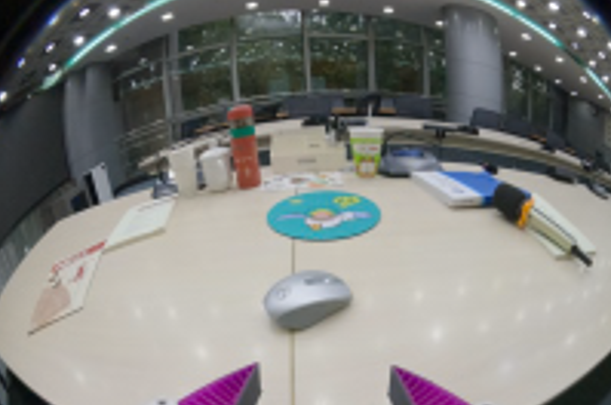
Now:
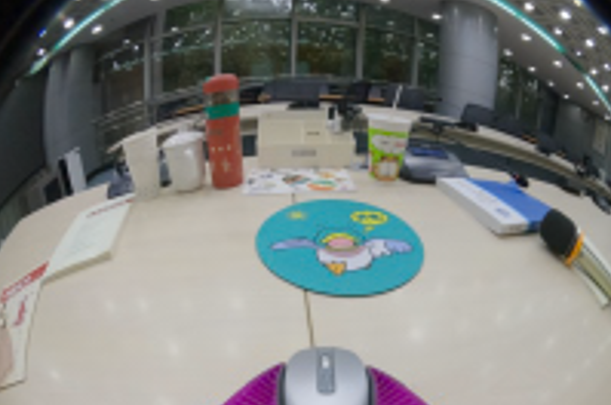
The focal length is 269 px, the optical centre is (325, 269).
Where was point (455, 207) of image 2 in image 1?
[421, 191]
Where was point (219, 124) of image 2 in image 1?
[240, 141]
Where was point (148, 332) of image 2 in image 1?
[195, 263]
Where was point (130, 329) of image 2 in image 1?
[182, 264]
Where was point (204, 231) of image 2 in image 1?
[232, 213]
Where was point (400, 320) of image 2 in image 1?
[351, 251]
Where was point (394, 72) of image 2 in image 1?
[409, 81]
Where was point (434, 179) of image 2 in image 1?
[408, 173]
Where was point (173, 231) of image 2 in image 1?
[210, 215]
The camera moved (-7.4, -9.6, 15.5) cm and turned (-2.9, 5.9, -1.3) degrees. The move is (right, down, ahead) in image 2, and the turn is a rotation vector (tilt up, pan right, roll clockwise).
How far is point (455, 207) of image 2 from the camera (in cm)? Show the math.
Same point in image 1: (421, 191)
Lens distortion: too large to triangulate
Depth by eye ≈ 46.3 cm
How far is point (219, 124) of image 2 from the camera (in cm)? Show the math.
Same point in image 1: (240, 141)
Lens distortion: too large to triangulate
Depth by eye ≈ 39.9 cm
